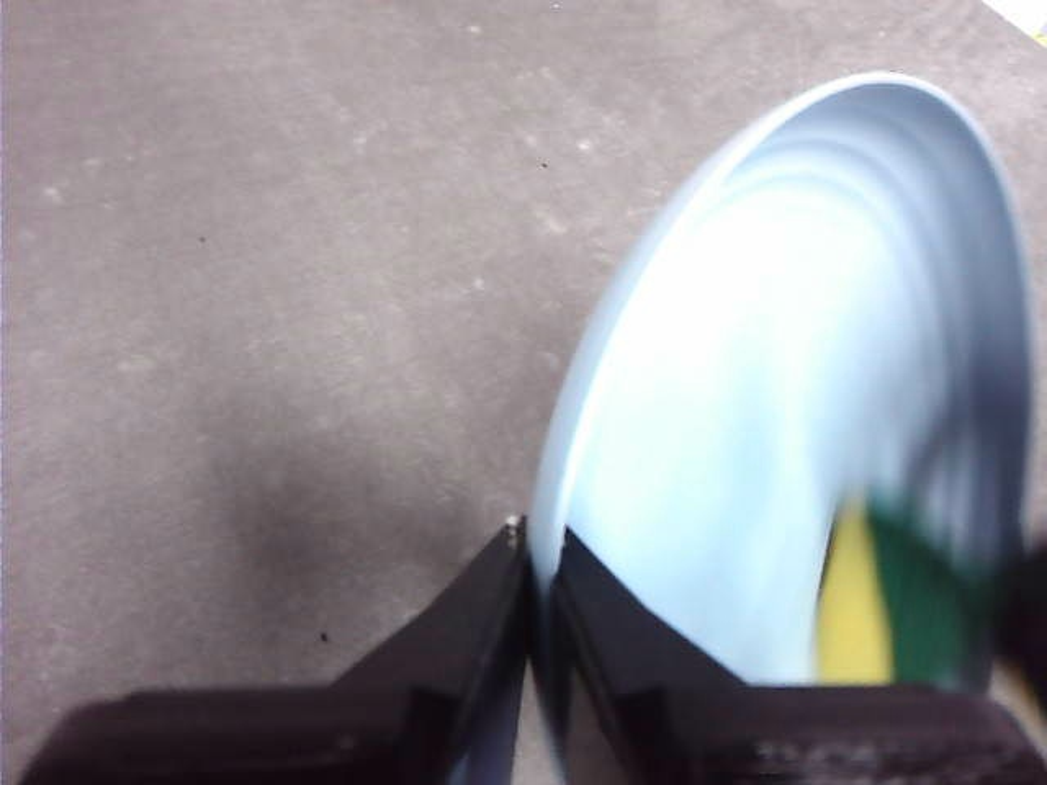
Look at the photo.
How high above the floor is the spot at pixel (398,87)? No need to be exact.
0 cm
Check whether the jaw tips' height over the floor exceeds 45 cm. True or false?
false
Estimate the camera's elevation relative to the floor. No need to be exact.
33 cm
